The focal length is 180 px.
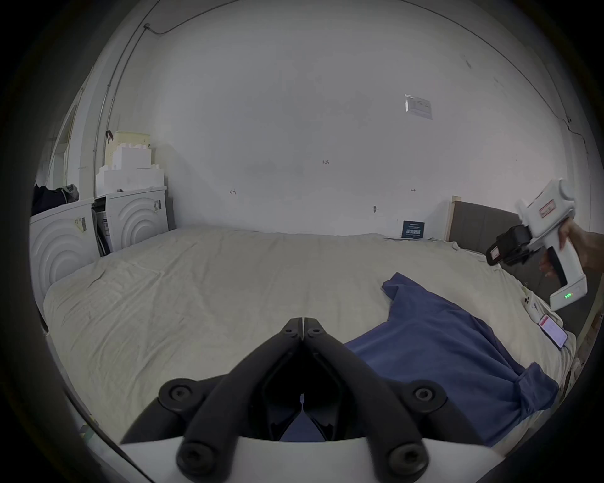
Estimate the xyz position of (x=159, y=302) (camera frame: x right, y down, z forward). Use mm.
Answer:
(-387, 164, 361)

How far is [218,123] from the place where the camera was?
1030 millimetres

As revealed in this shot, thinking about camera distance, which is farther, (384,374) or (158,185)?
(158,185)

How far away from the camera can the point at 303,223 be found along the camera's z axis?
1179mm

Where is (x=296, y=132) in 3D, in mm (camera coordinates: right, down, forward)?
(-42, -707, 1011)

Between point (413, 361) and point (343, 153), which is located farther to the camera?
point (343, 153)

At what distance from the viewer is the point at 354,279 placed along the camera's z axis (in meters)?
0.547

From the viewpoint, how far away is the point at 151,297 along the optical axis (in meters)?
0.375

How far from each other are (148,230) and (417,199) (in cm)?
191.1

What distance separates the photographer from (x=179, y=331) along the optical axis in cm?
29.1

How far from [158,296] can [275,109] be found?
48.01 inches

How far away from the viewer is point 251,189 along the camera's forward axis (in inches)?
45.49

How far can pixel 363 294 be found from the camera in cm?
46.5

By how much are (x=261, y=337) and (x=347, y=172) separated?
3.401 ft

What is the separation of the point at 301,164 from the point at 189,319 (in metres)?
1.029

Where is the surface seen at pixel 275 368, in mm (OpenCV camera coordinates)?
(-12, 54, 63)

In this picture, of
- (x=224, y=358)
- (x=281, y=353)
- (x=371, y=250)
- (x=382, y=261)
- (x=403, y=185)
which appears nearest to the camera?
(x=281, y=353)

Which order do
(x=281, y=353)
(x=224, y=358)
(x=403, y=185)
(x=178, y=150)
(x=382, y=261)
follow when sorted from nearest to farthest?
(x=281, y=353), (x=224, y=358), (x=382, y=261), (x=403, y=185), (x=178, y=150)

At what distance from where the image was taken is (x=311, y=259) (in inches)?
27.30

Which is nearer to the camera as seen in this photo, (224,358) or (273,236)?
(224,358)

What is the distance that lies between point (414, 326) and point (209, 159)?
1.479 metres

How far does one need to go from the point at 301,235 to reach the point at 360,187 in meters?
0.488

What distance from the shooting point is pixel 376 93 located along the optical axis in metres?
0.855
